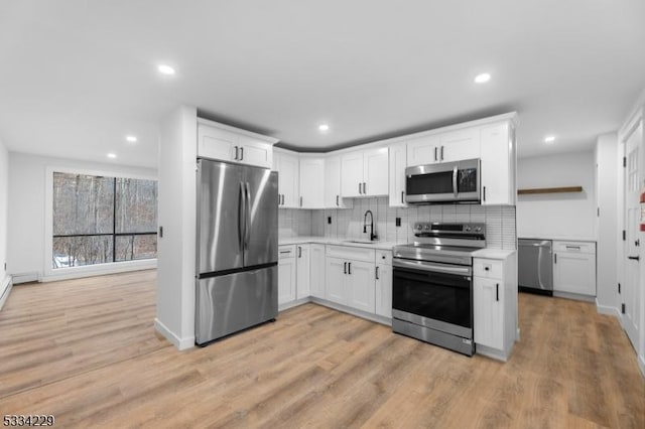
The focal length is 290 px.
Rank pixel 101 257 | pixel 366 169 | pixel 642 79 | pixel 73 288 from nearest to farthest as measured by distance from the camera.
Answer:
pixel 642 79 < pixel 366 169 < pixel 73 288 < pixel 101 257

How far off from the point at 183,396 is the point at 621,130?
5.42 m

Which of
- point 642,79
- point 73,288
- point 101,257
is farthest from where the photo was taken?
point 101,257

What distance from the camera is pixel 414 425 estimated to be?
1.87 m

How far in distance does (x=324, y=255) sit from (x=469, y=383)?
7.73ft

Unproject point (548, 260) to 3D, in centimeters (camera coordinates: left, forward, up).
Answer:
(-367, 479, -74)

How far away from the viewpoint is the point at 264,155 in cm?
373

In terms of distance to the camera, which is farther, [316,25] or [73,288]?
[73,288]

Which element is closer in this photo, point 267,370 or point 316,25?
point 316,25

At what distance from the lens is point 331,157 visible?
4.67 meters

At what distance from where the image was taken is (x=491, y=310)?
8.98 ft

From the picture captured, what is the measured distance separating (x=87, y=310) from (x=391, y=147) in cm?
473

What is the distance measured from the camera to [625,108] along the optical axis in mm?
3008

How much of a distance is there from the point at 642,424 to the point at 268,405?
2427 mm

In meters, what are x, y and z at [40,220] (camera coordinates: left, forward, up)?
(5.48, 5.73, -0.11)

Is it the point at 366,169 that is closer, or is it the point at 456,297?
the point at 456,297

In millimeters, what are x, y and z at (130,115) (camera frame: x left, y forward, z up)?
(2168, 3328, 1121)

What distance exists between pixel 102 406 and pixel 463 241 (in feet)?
12.0

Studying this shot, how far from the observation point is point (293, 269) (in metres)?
4.15

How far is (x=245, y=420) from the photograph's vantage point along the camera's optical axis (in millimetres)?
1910

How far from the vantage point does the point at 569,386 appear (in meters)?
2.30

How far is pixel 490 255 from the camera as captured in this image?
9.12ft

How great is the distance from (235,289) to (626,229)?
4507mm
